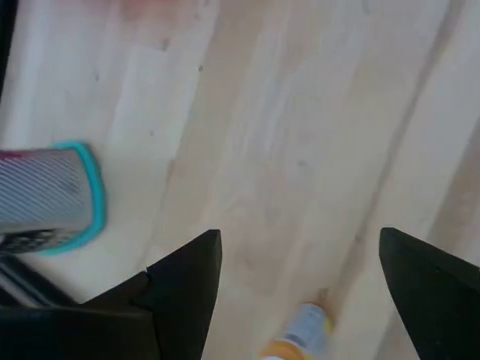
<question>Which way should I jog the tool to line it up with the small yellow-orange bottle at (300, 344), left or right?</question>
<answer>right</answer>
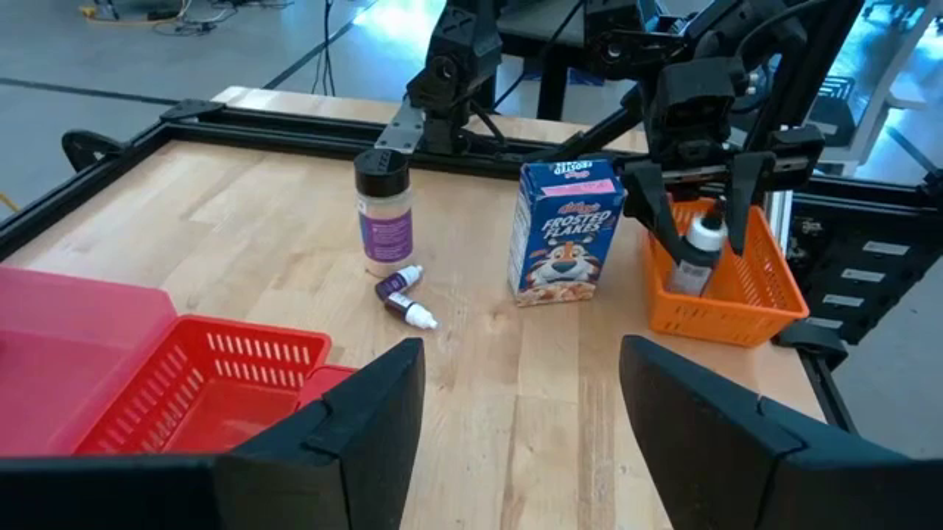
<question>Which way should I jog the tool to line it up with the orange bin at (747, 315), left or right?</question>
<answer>right</answer>
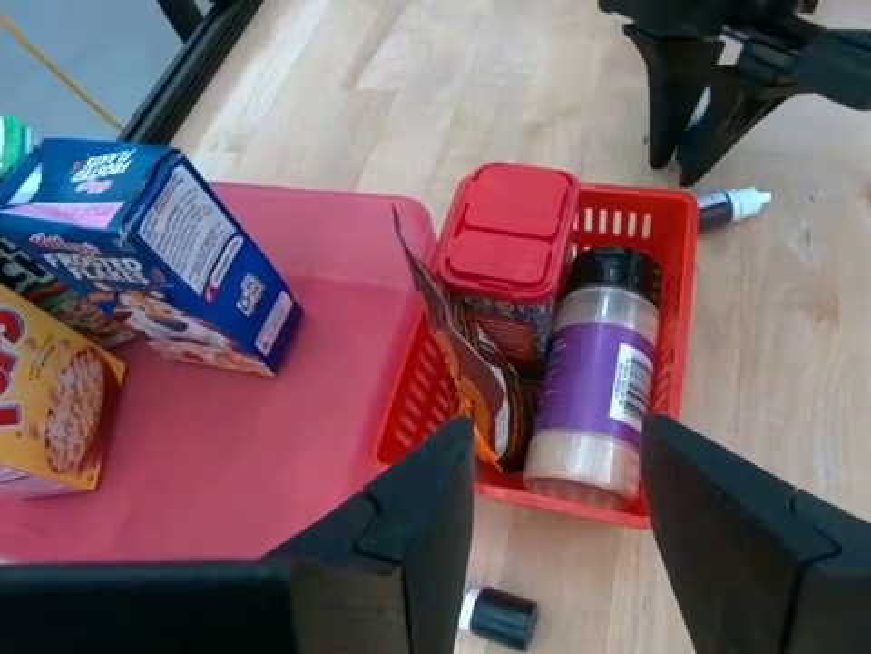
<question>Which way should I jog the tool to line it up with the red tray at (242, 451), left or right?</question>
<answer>left</answer>
